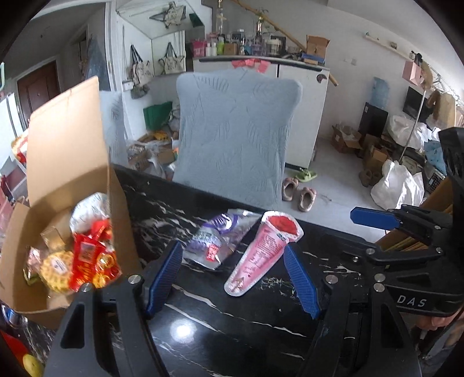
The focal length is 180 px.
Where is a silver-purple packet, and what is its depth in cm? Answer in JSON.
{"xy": [218, 237], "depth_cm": 22.1}
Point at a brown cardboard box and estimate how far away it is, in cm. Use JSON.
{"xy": [81, 166], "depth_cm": 24.5}
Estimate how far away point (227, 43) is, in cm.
111.5
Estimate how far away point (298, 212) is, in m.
1.257
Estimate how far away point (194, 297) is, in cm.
19.9
